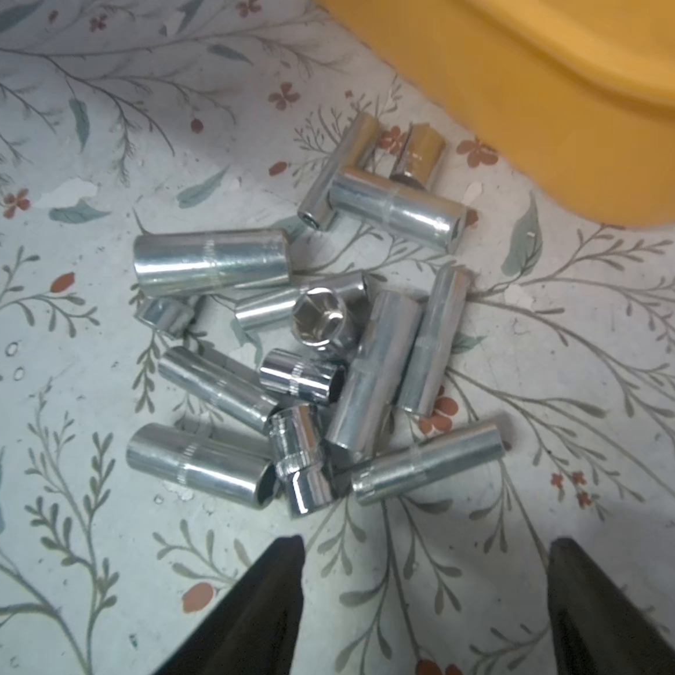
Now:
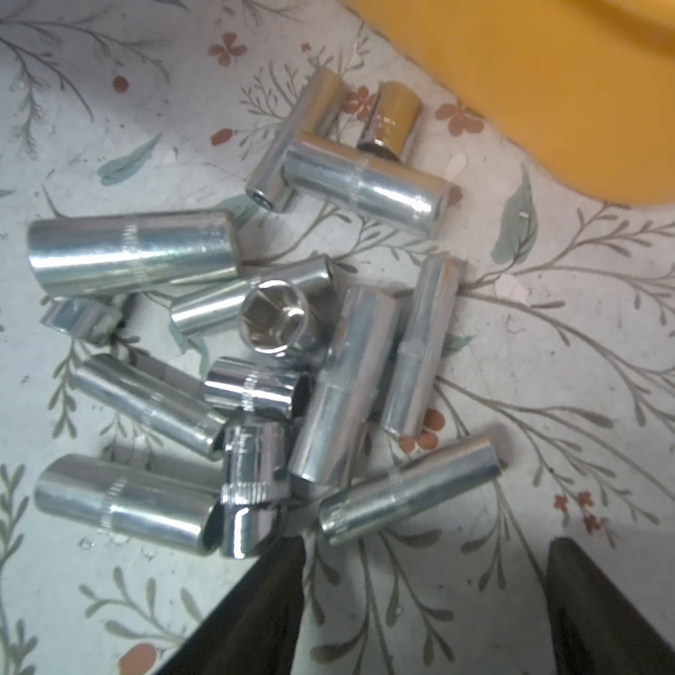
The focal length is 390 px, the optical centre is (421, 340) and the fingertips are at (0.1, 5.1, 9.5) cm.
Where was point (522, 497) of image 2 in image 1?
[523, 474]
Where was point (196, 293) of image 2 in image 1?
[254, 296]
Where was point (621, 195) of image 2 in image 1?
[615, 218]
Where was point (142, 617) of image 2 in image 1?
[202, 561]
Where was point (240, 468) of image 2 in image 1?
[282, 444]
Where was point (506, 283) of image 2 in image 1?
[514, 292]
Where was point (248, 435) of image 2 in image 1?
[287, 419]
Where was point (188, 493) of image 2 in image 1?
[246, 457]
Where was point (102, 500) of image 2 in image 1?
[179, 459]
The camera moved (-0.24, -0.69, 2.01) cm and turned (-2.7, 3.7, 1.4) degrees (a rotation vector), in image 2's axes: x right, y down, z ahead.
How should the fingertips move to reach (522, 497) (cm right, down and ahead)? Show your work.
Match in image 1: (523, 474)
Lens distortion: small
Without the rotation = (523, 474) rotated by (2.7, -3.7, -1.4) degrees = (498, 450)
Disparity in y = 450 - 497 = -47 px
Pixels from centre = 450 - 340 = 110 px
Depth = (focal length * move down - pixels from centre * move ahead) / disparity = (390 * (-0.69) - 110 * 2.01) / (-47) = (-269.1 - 221.1) / (-47) = -490.2 / (-47) = 10.4 cm
Right of the camera: about 2.7 cm
Down from the camera: about 3.9 cm
From the fingertips = (right, down, depth) - fingertips = (2.7, 3.9, 10.4) - (0.1, 5.1, 9.5) = (2.6, -1.2, 0.9) cm
Would closing now pinch that exact spot? maybe
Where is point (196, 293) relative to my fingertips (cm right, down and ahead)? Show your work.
Match in image 1: (254, 296)
Lens distortion: small
Without the rotation = (254, 296) rotated by (2.7, -3.7, -1.4) degrees = (221, 280)
Disparity in x = 221 - 196 = 25 px
Pixels from centre = 221 - 421 = -200 px
Depth = (focal length * move right - pixels from centre * move ahead) / disparity = (390 * (-0.24) - (-200) * 2.01) / 25 = (-93.6 - (-402)) / 25 = 308.4 / 25 = 12.3 cm
Right of the camera = (x - centre x) * depth / focal length = (196 - 421) * 12.3 / 390 = -7.1 cm
Down from the camera = (y - centre y) * depth / focal length = (293 - 340) * 12.3 / 390 = -1.5 cm
From the fingertips = (right, down, depth) - fingertips = (-7.1, -1.5, 12.3) - (0.1, 5.1, 9.5) = (-7.2, -6.6, 2.8) cm
Would closing now pinch that exact spot? no
